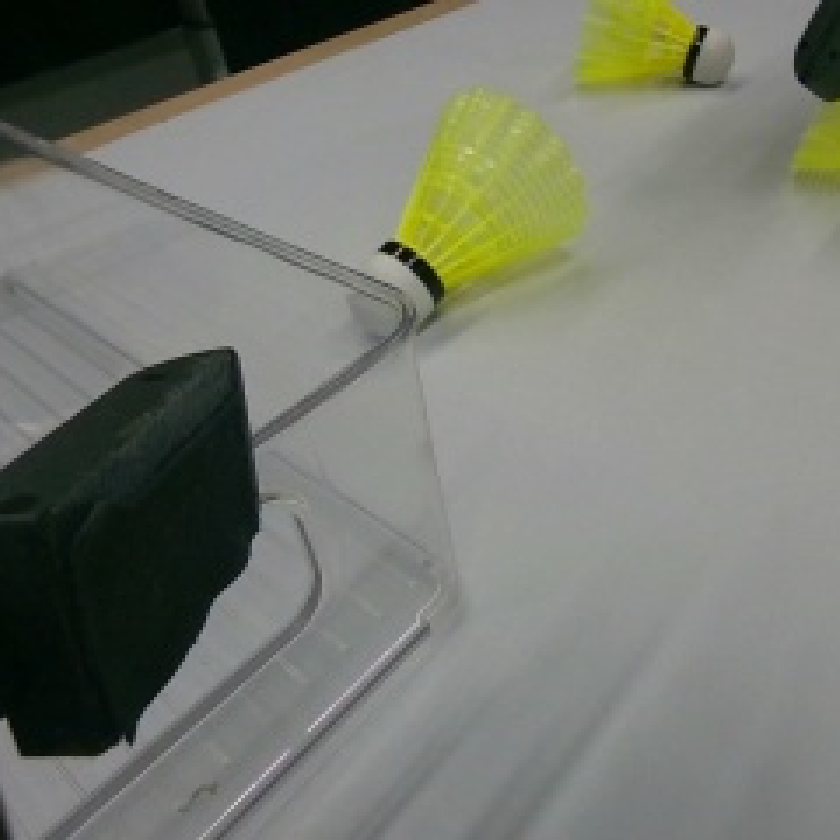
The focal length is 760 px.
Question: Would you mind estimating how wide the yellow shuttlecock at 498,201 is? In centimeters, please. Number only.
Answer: 5.2

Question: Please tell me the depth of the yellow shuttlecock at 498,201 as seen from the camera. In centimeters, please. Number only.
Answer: 25.3

